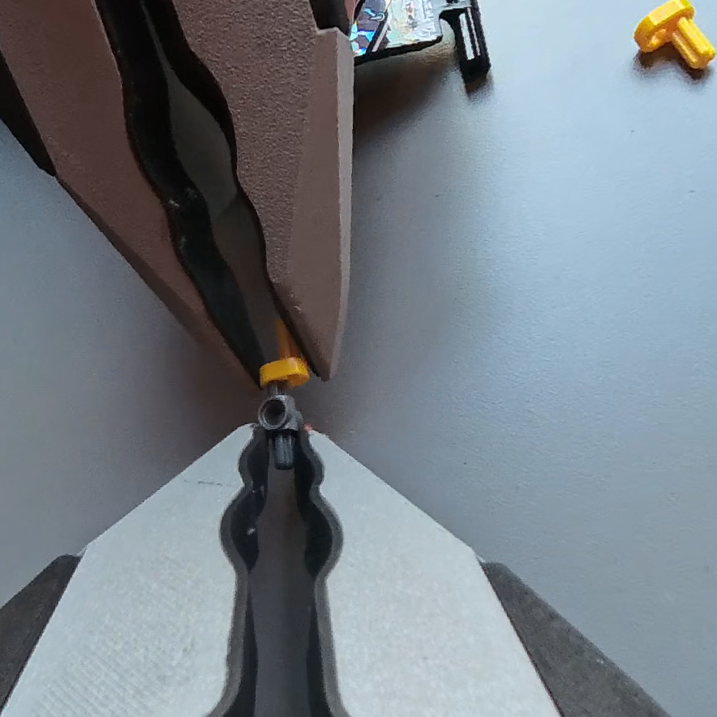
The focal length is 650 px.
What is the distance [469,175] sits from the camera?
181 millimetres

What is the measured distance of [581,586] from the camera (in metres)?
0.126

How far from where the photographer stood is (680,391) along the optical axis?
5.46 inches

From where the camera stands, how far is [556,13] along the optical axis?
19.4 cm

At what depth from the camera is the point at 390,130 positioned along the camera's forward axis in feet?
0.646

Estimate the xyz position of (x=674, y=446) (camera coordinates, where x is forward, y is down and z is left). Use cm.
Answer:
(13.4, 2.0, -6.0)

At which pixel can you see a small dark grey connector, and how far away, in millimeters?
[278,415], 141 millimeters

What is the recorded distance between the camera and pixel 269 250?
0.136 meters

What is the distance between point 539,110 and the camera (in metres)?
0.182

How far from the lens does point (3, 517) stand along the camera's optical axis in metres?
0.183
